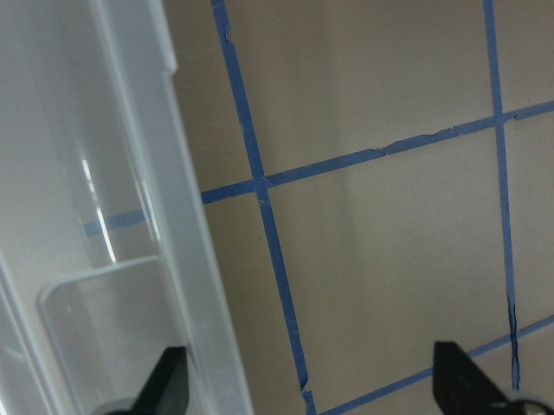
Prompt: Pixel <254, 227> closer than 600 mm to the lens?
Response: yes

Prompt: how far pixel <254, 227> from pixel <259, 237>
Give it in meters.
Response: Straight line: 0.01 m.

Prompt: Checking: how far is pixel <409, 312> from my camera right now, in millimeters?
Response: Its depth is about 398 mm.

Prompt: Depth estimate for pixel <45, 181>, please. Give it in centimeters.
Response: 29 cm.

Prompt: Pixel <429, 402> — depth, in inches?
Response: It's roughly 17 in from the lens.

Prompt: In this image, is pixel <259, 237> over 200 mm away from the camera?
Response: yes

